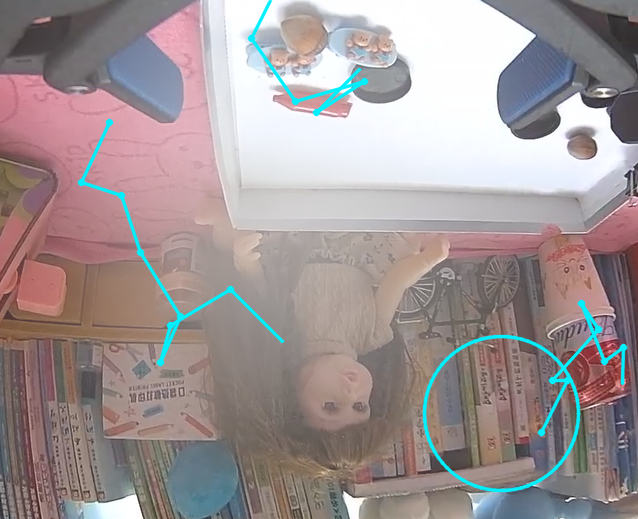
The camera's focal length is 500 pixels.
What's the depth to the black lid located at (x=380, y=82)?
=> The camera's distance to the black lid located at (x=380, y=82) comes out to 10.4 in.
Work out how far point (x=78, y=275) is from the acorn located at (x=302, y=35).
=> The acorn located at (x=302, y=35) lies at a distance from point (x=78, y=275) of about 14.8 in.
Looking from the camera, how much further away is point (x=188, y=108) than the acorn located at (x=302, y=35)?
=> Along the optical axis, point (x=188, y=108) is offset behind the acorn located at (x=302, y=35) by 2.8 in.
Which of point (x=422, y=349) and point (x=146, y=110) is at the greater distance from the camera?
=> As for point (x=422, y=349) and point (x=146, y=110), the farther away is point (x=422, y=349).
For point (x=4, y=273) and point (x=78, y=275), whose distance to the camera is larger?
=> Measured from the camera, the farther of point (x=4, y=273) and point (x=78, y=275) is point (x=78, y=275).
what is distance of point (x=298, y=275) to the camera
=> From the lens, point (x=298, y=275) is about 16.8 in away.
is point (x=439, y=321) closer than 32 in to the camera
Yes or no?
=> yes
